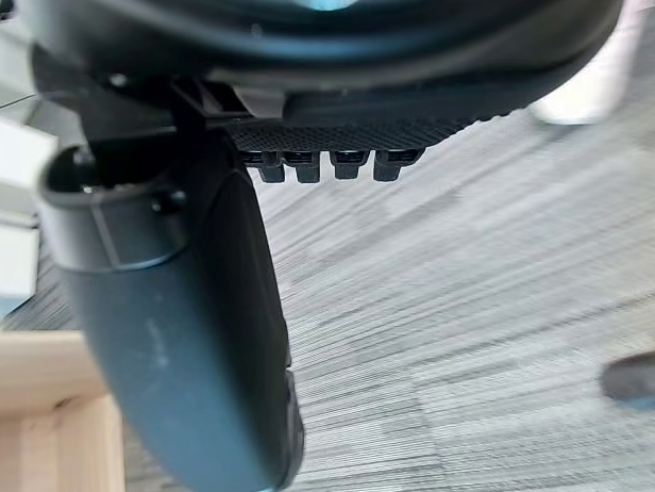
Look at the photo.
Prompt: Pixel (x=244, y=288) — depth? A rough figure will do. Reply in plain English.
Response: I'd estimate 6 cm.

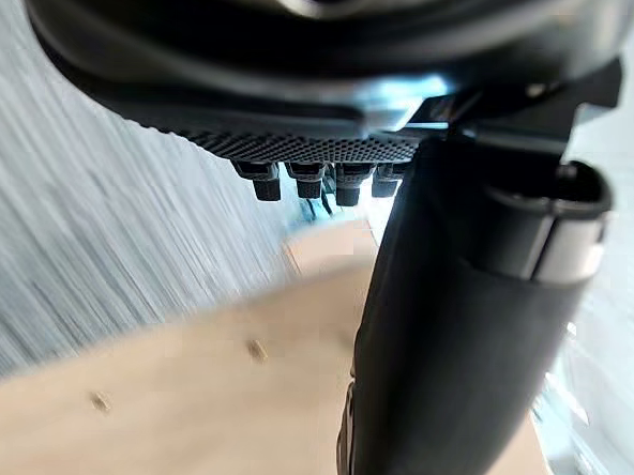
Prompt: Pixel (x=187, y=56) — depth? A rough figure will do. Reply in plain English.
Response: I'd estimate 5 cm.

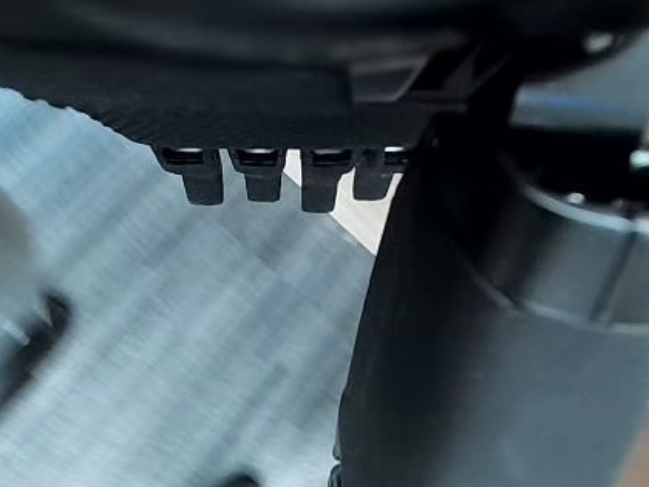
Prompt: Pixel (x=33, y=16) — depth? A rough figure will do. Reply in plain English.
Response: I'd estimate 4 cm.

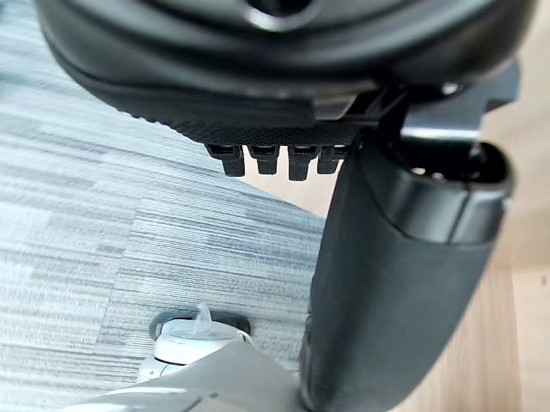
Prompt: Pixel (x=171, y=270) — depth? A rough figure will do. Reply in plain English.
Response: I'd estimate 55 cm.

